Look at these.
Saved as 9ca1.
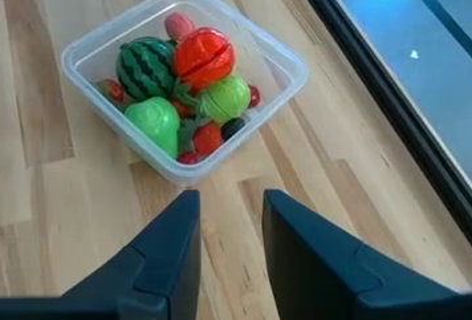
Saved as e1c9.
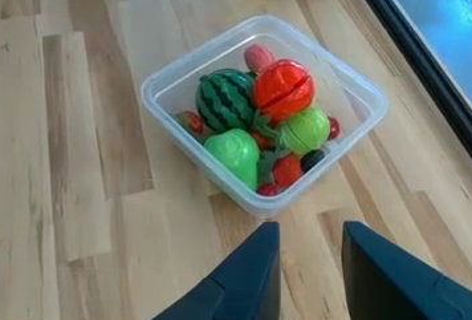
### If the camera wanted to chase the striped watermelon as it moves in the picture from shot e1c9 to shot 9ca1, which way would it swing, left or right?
Left.

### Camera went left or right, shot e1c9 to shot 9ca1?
Right.

